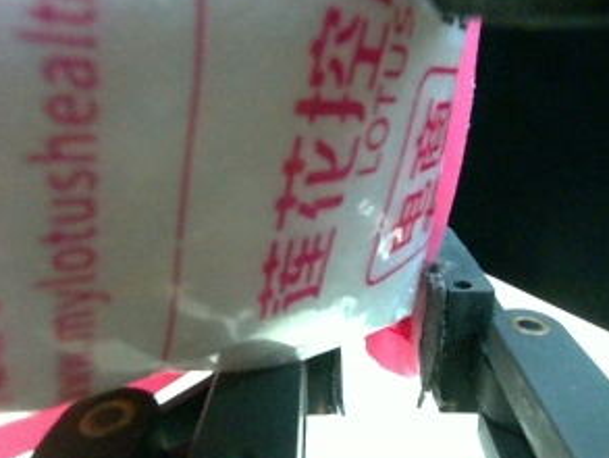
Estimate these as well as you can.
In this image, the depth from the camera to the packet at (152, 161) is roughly 5 cm.
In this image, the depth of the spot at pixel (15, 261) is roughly 5 cm.
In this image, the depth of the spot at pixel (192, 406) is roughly 7 cm.
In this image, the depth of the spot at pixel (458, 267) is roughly 8 cm.
